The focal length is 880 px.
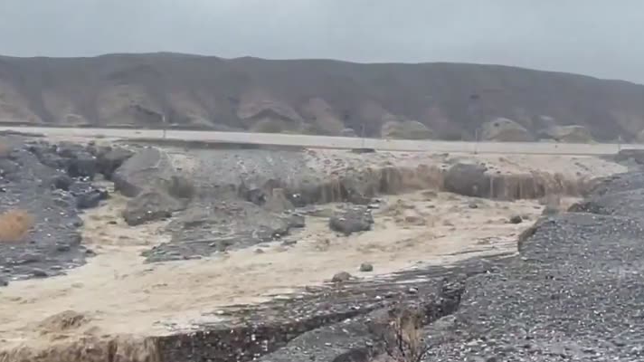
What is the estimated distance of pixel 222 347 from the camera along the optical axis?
9.87 m

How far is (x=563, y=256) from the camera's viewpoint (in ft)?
33.1

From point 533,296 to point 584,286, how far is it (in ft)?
1.88

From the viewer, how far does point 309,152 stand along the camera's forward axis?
2518 cm

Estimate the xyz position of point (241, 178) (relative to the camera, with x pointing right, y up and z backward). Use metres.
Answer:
(-1.97, 0.04, -21.87)

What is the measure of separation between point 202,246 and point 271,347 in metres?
6.57

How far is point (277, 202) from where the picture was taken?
67.1 feet

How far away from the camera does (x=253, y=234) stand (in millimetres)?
17101

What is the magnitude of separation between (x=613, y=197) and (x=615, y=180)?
391cm

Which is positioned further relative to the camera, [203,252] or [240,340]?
[203,252]

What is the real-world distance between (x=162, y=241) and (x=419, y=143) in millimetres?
15059

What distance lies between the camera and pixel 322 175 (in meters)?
22.5

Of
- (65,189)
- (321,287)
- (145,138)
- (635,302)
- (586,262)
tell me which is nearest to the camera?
(635,302)

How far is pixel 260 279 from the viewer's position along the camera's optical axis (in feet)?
43.8

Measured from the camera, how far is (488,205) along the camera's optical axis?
68.9 feet

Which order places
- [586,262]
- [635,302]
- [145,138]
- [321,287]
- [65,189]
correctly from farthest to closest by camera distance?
[145,138], [65,189], [321,287], [586,262], [635,302]

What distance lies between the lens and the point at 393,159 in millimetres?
24293

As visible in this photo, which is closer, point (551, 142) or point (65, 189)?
point (65, 189)

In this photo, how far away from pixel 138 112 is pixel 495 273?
4467 cm

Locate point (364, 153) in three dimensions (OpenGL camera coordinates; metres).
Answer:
(1.22, 0.79, -25.34)

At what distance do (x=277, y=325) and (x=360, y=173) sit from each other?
12.8 meters

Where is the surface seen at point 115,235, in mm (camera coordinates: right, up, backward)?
(-4108, -1108, -17940)

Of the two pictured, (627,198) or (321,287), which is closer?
(321,287)
